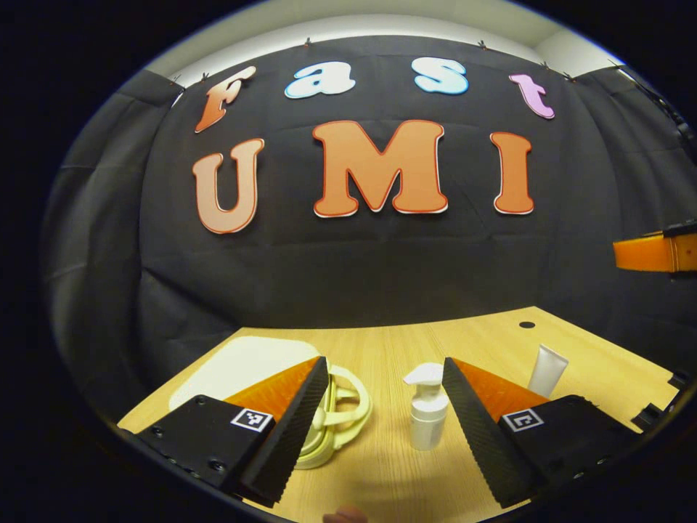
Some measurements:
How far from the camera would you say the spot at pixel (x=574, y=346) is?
~0.291 m
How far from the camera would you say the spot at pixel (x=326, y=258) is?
~0.668 m
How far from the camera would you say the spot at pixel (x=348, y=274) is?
~0.671 m
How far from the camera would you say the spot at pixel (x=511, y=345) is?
~0.392 m
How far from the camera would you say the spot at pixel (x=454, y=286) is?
~0.638 m
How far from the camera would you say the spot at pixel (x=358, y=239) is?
~0.646 m
